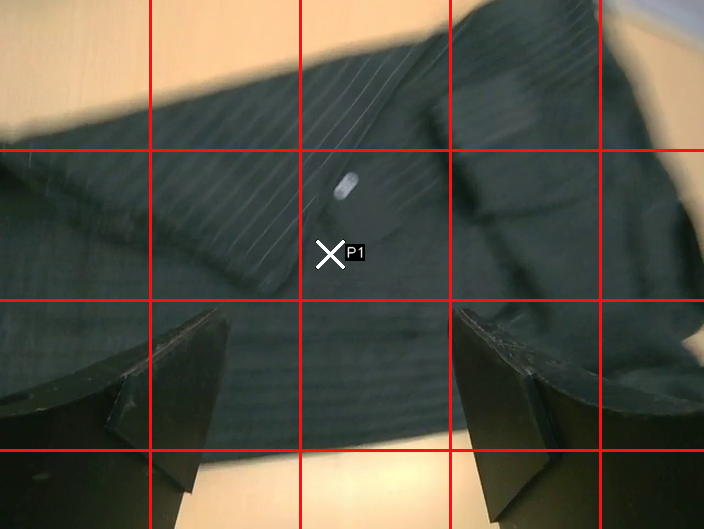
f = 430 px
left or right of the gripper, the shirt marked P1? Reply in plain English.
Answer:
Left, as far as I can tell.
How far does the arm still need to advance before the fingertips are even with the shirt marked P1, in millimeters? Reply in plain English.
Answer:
128 millimetres more.
